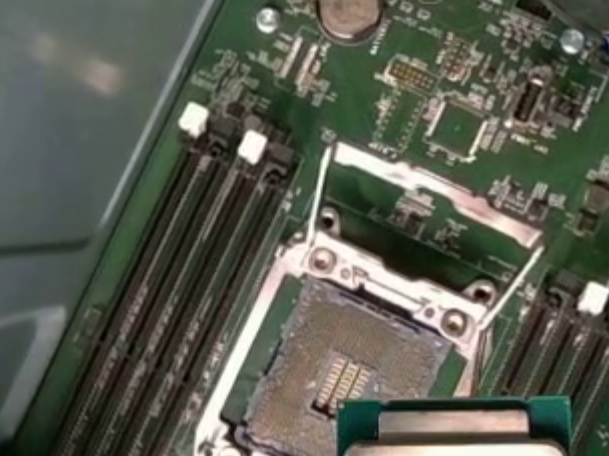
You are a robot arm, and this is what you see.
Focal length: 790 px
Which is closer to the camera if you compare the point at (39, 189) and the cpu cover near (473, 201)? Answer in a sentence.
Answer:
Comparing the point at (39, 189) and the cpu cover near (473, 201), the smaller distance from the camera belongs to the point at (39, 189).
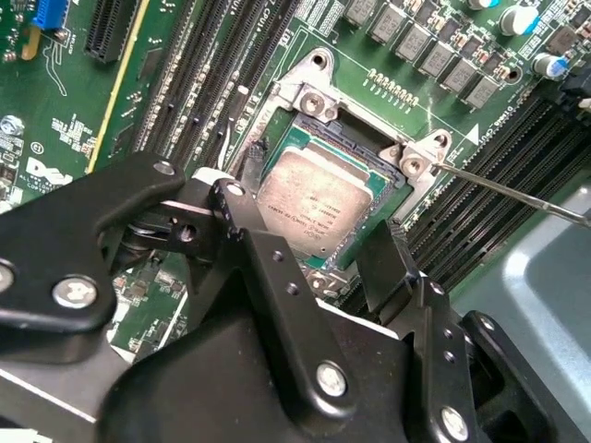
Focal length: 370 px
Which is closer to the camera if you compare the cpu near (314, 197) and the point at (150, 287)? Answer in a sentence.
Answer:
Comparing the cpu near (314, 197) and the point at (150, 287), the smaller distance from the camera belongs to the cpu near (314, 197).
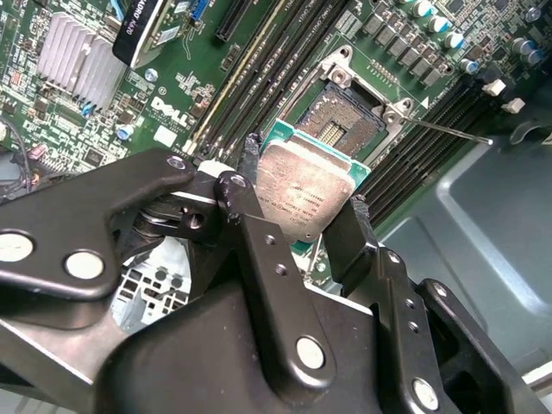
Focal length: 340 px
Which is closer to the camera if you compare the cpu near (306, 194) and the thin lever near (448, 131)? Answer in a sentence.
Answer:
Comparing the cpu near (306, 194) and the thin lever near (448, 131), the smaller distance from the camera belongs to the cpu.
